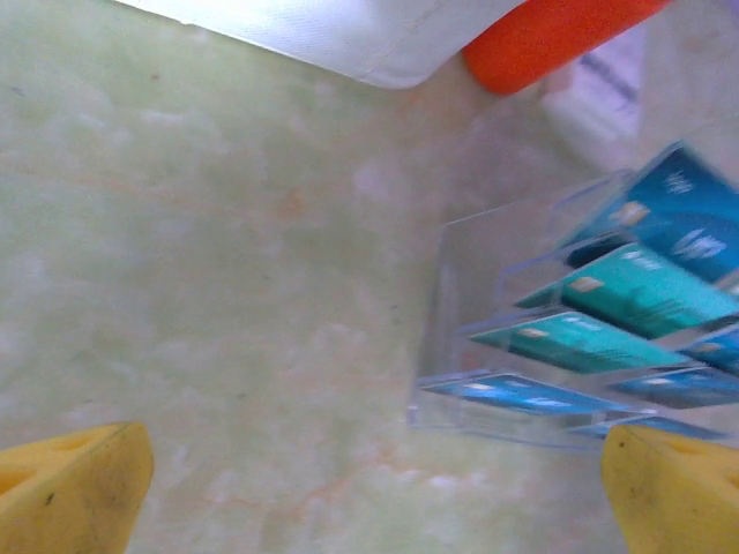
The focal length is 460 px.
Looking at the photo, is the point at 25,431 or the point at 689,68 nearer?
the point at 25,431

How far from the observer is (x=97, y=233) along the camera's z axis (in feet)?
0.51

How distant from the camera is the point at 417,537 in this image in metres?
0.21

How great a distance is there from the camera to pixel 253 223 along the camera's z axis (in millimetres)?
186

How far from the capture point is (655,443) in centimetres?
7.9

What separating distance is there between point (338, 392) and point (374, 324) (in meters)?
0.04

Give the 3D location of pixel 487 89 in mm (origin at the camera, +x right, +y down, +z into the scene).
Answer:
(69, -110, 265)

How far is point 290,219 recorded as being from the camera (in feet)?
0.64

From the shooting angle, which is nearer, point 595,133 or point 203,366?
point 203,366

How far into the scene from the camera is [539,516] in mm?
252

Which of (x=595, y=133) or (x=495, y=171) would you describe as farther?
(x=595, y=133)

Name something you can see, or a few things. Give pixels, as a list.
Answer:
- clear rack (462, 335)

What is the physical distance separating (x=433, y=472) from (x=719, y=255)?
0.16 m

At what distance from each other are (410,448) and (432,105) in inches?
6.92

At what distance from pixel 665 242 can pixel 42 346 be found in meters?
0.23

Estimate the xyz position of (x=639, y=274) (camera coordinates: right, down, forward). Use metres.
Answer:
(0.102, -0.001, 0.170)

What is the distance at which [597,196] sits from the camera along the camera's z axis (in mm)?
162

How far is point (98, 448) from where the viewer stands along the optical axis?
77 mm
